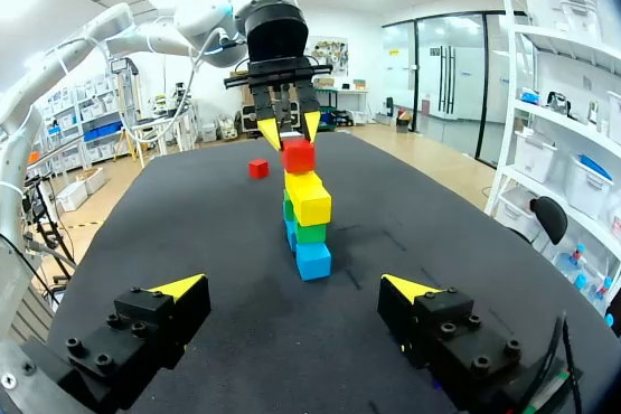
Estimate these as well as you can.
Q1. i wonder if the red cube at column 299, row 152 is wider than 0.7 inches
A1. Yes

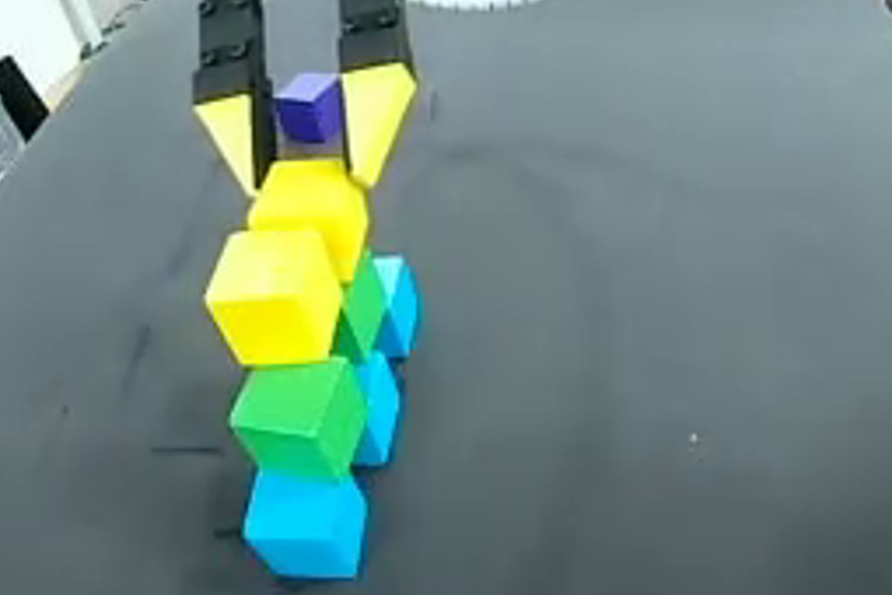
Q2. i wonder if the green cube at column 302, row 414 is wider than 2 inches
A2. No

